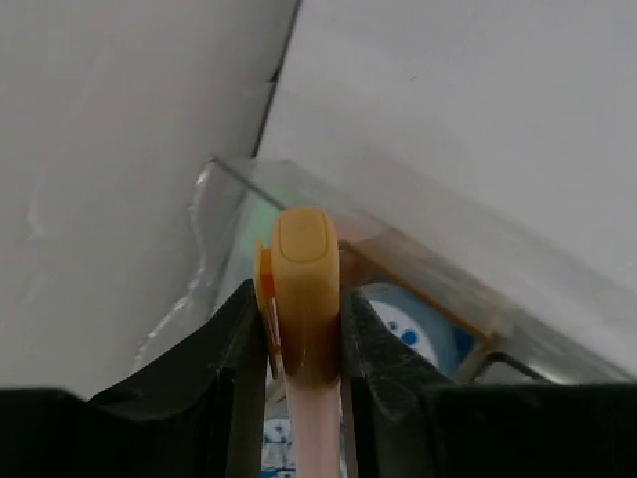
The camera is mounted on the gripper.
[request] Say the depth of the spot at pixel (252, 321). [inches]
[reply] 4.5 in
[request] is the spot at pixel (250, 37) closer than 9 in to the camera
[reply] no
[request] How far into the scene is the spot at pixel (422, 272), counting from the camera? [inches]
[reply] 10.1 in
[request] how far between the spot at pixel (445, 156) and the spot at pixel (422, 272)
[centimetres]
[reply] 6.1 cm
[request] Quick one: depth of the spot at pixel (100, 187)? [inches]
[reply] 11.2 in
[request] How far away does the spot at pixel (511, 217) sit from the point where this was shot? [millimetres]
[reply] 262 mm
